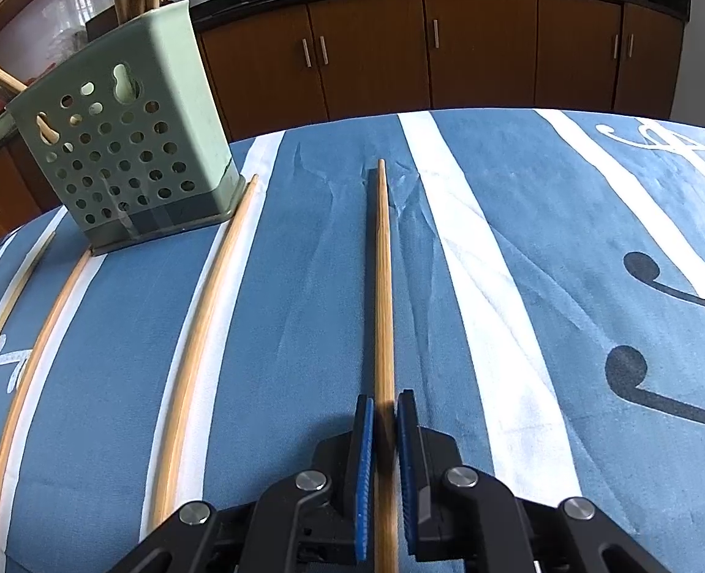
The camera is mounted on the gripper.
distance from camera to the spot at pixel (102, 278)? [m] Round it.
Somewhere near 0.23 m.
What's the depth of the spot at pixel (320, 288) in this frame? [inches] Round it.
Roughly 7 in.
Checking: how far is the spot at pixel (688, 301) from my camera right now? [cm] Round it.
13 cm.
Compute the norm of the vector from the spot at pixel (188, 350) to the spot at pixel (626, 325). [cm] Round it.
20 cm
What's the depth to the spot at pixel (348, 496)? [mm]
It's roughly 74 mm from the lens.
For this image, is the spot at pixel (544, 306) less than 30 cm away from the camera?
yes
